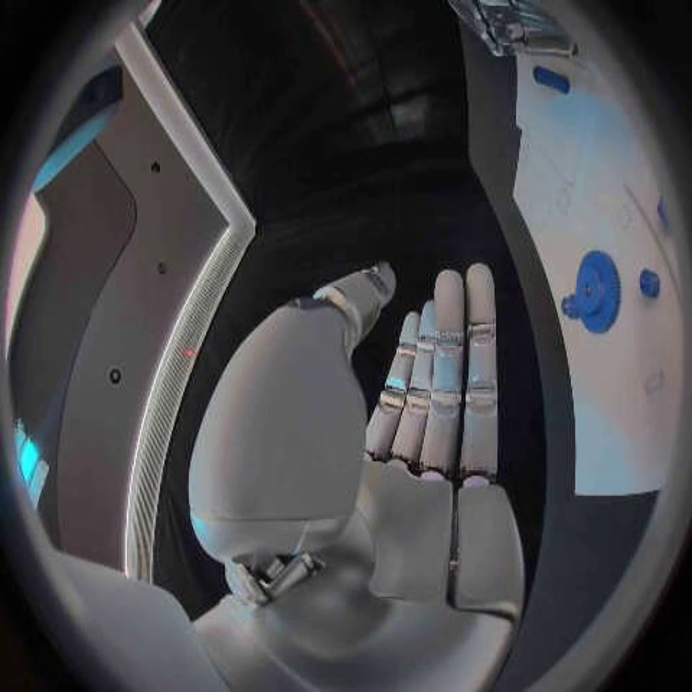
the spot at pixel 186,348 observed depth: 1.1 m
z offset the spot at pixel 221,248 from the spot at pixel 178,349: 0.2 m
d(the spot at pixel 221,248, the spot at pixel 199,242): 0.2 m
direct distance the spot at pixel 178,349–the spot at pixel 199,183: 1.2 m
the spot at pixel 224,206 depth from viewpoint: 1.3 m
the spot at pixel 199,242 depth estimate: 1.2 m
